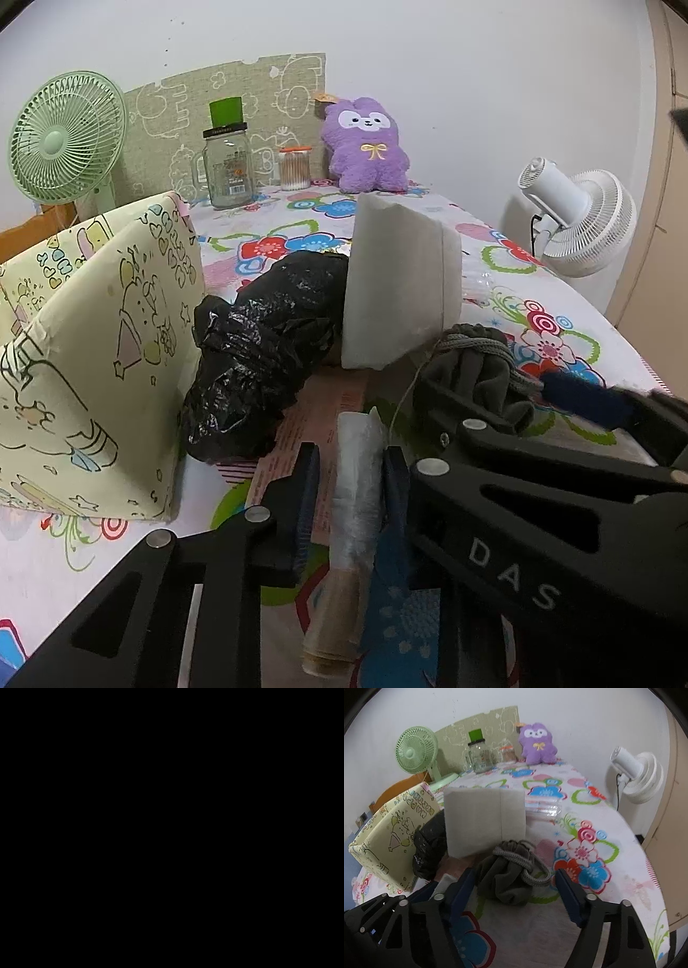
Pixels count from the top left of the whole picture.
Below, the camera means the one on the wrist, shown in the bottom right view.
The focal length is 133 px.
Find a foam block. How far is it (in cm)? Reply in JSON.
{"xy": [485, 820], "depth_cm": 12.3}
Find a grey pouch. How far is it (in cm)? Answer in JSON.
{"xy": [509, 877], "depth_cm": 10.6}
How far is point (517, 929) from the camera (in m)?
0.10
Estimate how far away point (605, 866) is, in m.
0.12
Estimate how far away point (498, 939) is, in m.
0.09
